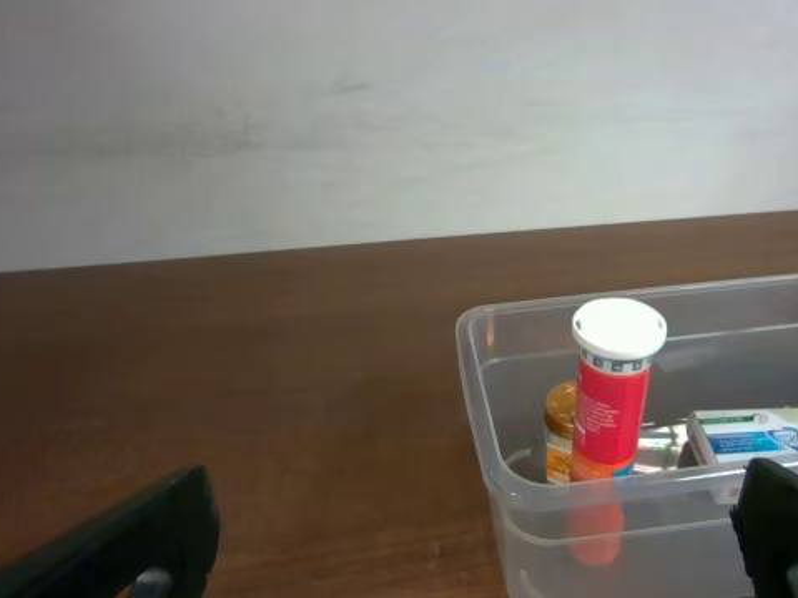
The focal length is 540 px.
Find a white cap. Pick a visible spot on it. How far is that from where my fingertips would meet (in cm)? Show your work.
Where the fingertips would meet: at (476, 491), depth ≈ 9.5 cm
White cap: at (619, 326), depth ≈ 20.2 cm
Ahead = object depth - fingertip depth = 20.2 - 9.5 = 10.7 cm
Right of the fingertips ≈ 5.2 cm
Down from the fingertips ≈ -2.4 cm
Total distance = √(ahead² + right² + down²) = √(10.7² + 5.2² + (-2.4)²) = 12.1 cm
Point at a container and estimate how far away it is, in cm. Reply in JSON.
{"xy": [777, 339], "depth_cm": 33.4}
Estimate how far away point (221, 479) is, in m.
0.326
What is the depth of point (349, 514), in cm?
30.3
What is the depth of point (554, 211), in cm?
64.6
